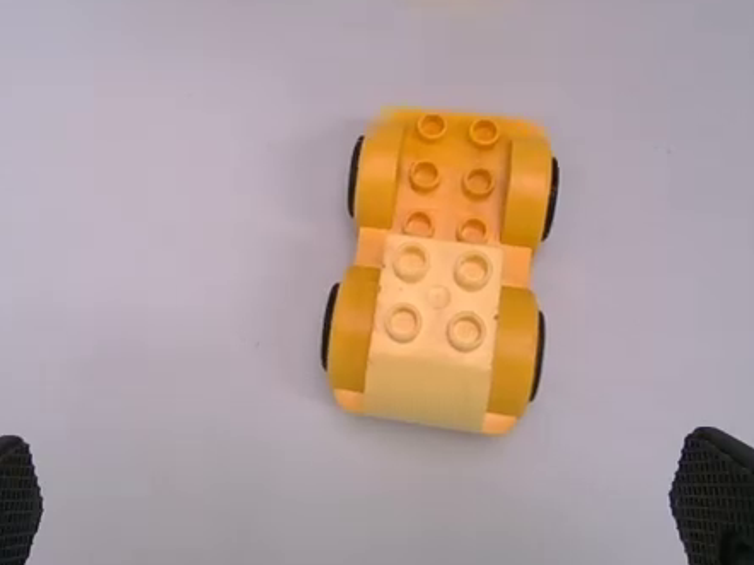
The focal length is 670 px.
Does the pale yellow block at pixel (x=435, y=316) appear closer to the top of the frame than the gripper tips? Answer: Yes.
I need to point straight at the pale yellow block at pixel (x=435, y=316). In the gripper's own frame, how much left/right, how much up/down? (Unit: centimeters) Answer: Move the gripper 2.0 cm right and 2.3 cm down.
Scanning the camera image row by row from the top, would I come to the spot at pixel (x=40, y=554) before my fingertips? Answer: No.
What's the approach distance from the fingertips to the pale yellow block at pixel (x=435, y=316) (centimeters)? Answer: 7.4 cm ahead.
